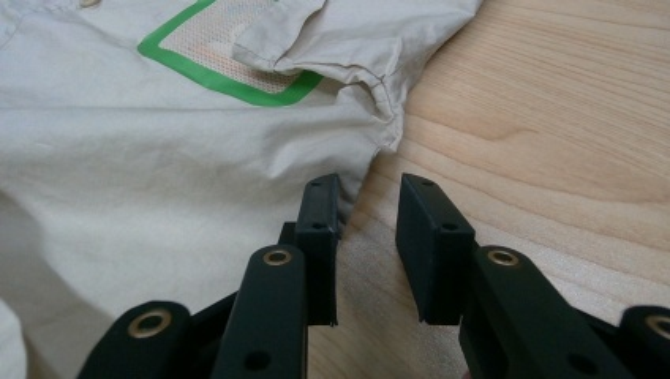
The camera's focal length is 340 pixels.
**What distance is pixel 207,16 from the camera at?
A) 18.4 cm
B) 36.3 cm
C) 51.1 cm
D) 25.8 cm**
A

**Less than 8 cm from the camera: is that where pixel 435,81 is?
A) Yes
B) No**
B

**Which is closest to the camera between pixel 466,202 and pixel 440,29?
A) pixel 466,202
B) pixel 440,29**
A

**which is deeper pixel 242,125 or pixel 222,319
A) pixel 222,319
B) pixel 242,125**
B

